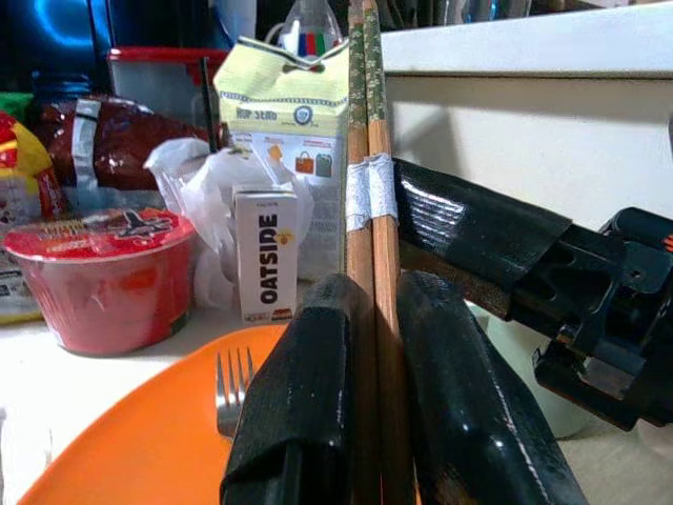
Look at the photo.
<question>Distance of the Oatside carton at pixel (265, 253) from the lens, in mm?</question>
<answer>333 mm.</answer>
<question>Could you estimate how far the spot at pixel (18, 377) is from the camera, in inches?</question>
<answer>Around 11.5 in.</answer>
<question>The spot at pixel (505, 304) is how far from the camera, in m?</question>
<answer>Looks like 0.125 m.</answer>
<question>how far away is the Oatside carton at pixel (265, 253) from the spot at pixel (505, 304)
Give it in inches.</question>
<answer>Straight line: 9.2 in.</answer>
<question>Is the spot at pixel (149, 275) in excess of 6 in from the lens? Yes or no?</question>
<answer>Yes.</answer>
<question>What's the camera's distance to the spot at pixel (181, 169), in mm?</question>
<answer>Maybe 345 mm.</answer>
